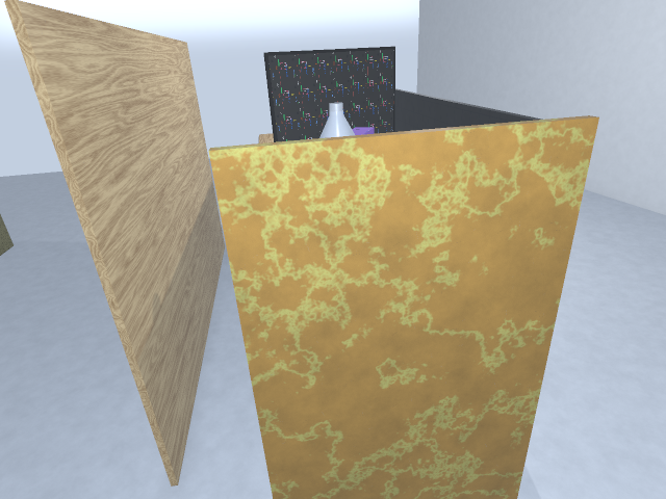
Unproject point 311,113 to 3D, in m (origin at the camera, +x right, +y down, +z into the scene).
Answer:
(-0.067, -0.429, 1.289)

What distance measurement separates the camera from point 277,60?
115.5 centimetres

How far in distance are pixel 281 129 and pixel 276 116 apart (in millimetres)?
40

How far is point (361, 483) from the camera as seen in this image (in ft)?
2.696

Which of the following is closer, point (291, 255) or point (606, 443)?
point (291, 255)

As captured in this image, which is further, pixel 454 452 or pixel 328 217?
pixel 454 452

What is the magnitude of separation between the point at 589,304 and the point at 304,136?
156.9cm

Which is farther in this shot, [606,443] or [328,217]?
[606,443]

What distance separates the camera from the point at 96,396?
5.098 feet

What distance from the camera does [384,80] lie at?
1.468 metres

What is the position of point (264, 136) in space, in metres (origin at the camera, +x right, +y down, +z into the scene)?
(-0.400, -0.663, 2.394)

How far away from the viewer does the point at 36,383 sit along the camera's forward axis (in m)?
1.640

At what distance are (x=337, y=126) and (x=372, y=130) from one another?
0.919ft

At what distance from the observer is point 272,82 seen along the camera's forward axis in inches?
45.80

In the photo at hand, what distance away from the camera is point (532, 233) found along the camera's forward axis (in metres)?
0.635

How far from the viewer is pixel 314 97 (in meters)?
1.279

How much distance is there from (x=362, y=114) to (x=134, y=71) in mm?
744
